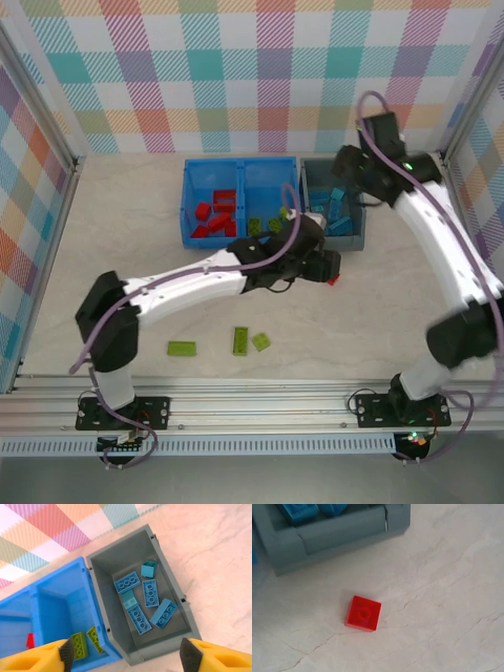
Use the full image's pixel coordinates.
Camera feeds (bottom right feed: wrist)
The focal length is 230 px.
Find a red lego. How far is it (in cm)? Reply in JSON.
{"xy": [363, 614], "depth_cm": 24.4}
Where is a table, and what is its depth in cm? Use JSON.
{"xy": [471, 575], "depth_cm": 34.1}
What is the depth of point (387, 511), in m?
0.24
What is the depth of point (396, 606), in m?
0.28
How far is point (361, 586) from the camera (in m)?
0.27
